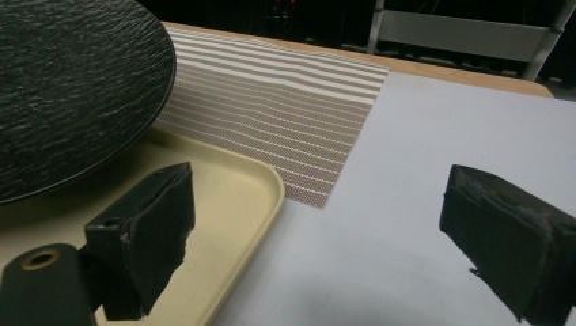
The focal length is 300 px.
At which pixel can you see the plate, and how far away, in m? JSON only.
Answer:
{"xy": [67, 87], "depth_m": 0.199}

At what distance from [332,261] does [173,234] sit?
0.368ft

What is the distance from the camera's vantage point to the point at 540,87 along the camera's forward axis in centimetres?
37.8

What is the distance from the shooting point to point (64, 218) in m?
0.189

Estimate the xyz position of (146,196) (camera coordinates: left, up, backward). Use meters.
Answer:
(0.035, -0.008, -0.073)

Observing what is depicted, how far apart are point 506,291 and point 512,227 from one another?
0.054 ft

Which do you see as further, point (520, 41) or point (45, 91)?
point (520, 41)

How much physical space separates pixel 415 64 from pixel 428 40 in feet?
4.156

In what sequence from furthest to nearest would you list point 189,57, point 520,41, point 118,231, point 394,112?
1. point 520,41
2. point 189,57
3. point 394,112
4. point 118,231

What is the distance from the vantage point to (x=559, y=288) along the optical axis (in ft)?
0.192

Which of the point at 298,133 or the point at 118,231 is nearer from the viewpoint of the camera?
the point at 118,231

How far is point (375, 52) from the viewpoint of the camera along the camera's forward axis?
1.626 metres

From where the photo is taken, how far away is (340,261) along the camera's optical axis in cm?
16.9

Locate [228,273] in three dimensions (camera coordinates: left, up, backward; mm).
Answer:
(32, -60, -161)

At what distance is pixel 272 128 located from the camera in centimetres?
26.8

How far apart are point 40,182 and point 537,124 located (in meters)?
0.397

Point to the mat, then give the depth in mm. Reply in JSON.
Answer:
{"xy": [285, 116], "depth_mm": 284}

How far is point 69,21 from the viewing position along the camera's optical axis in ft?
0.740

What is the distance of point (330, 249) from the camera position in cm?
17.6
